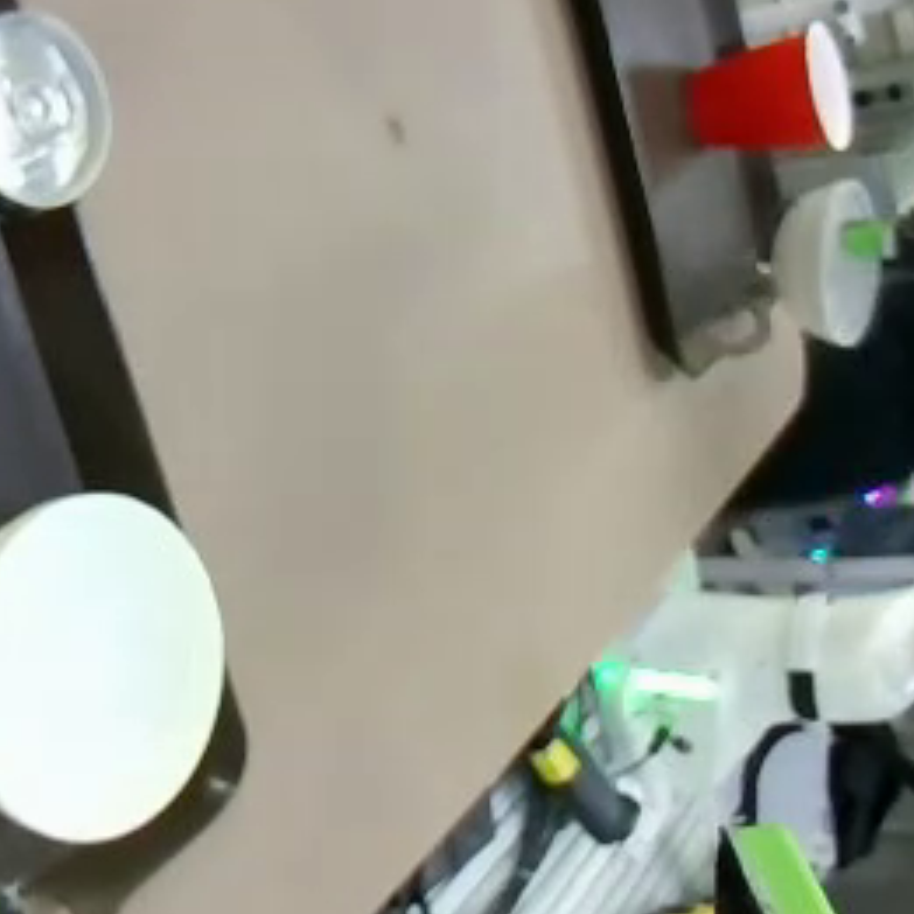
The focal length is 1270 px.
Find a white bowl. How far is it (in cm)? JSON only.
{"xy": [78, 670], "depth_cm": 39.2}
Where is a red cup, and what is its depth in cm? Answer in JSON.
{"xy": [786, 92], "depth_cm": 88.2}
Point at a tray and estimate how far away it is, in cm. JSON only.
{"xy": [698, 208], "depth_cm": 95.8}
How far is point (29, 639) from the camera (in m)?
0.376
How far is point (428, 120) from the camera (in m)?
0.669
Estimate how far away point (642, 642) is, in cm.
111.3
